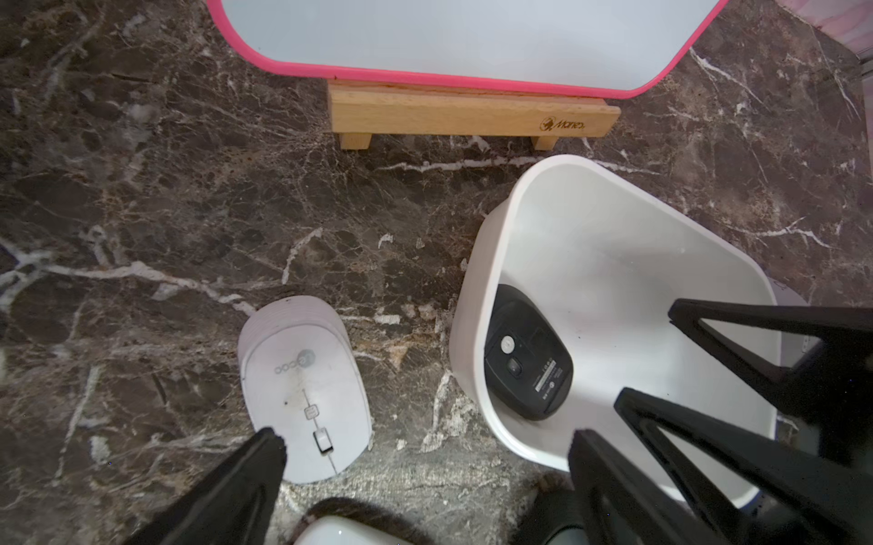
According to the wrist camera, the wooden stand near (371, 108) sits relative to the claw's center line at 87 mm up.
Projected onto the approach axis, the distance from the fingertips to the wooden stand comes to 111 mm.
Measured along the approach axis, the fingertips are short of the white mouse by 52 mm.
